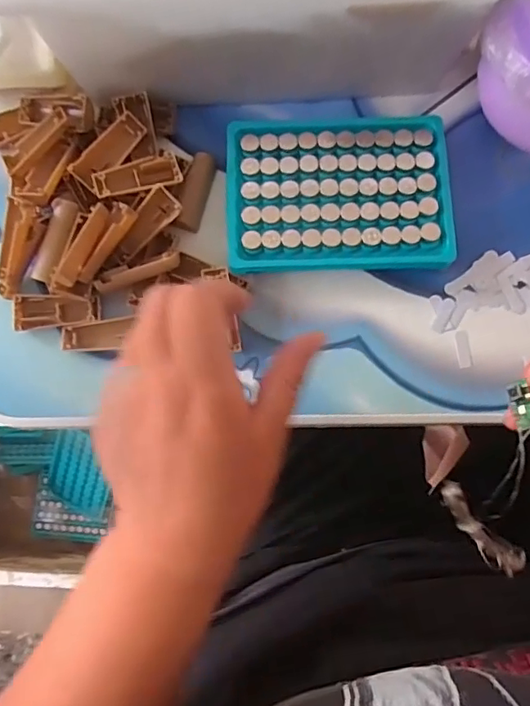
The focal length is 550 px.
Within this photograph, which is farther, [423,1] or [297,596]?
[297,596]

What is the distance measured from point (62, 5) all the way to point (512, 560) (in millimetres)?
364

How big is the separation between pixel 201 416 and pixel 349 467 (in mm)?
177

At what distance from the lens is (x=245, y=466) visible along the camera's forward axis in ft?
0.764

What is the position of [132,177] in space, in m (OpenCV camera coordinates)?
(-0.078, -0.104, 0.328)

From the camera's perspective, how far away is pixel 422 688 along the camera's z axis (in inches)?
8.06

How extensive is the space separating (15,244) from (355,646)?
1.001ft

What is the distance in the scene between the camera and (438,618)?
32.7cm

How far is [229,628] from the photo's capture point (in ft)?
1.009

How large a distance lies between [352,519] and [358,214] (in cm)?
19.4

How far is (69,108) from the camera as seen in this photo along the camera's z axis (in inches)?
13.45

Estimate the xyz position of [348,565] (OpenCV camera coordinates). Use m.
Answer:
(0.052, 0.132, 0.346)

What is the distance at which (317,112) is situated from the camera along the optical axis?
367 millimetres

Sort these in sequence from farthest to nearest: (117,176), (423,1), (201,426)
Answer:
(117,176) > (423,1) > (201,426)

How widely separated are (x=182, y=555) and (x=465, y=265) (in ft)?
0.774

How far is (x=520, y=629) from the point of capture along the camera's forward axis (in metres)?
0.314

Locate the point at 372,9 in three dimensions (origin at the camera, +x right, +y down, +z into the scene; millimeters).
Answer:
(56, -180, 289)

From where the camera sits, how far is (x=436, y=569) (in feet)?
1.117

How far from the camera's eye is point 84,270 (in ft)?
1.032

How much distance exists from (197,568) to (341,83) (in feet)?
0.996

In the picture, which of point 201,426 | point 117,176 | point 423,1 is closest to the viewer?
point 201,426

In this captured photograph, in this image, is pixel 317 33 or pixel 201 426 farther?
pixel 317 33

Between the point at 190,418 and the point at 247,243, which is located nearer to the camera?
the point at 190,418
